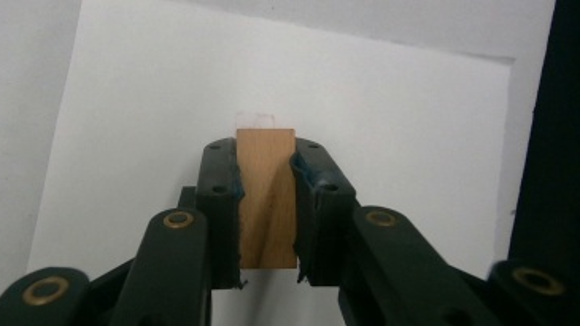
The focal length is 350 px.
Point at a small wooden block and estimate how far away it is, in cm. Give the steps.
Pixel: (264, 147)
Edge pixels: (265, 129), (267, 267)
Span in pixels = sqrt((267 - 265)^2 + (267 - 129)^2) = 138 px
True span: about 3.9 cm
Distance = focal length * true span / span in pixels = 350 * 3.9 / 138 = 9.9 cm
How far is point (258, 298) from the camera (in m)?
0.107
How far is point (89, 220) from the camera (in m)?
0.105
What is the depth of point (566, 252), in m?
0.113
